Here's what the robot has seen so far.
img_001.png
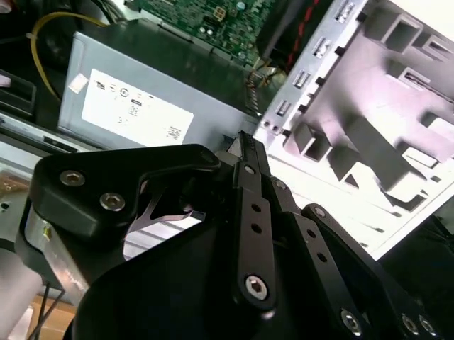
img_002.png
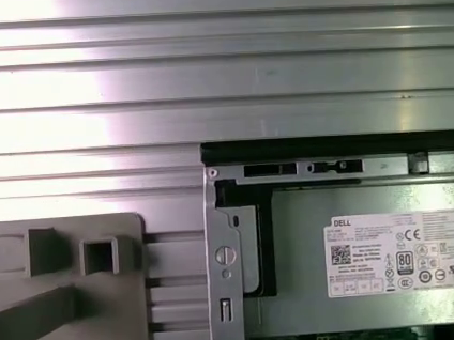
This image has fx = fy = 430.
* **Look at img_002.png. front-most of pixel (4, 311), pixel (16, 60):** pixel (4, 311)
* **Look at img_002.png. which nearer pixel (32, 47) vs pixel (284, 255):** pixel (284, 255)
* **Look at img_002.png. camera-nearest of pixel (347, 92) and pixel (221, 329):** pixel (221, 329)
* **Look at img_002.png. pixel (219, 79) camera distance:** 39.4 cm
